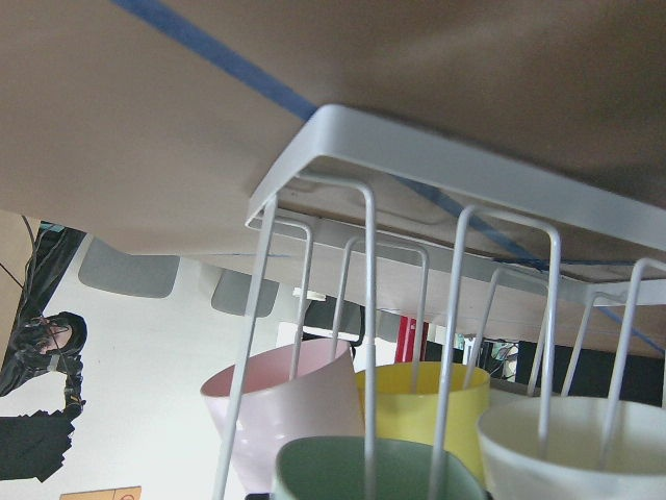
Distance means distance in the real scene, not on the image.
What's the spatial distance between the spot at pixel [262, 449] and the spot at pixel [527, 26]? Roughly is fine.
18 centimetres

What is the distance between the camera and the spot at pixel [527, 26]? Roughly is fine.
9 centimetres

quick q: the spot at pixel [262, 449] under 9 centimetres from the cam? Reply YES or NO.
NO

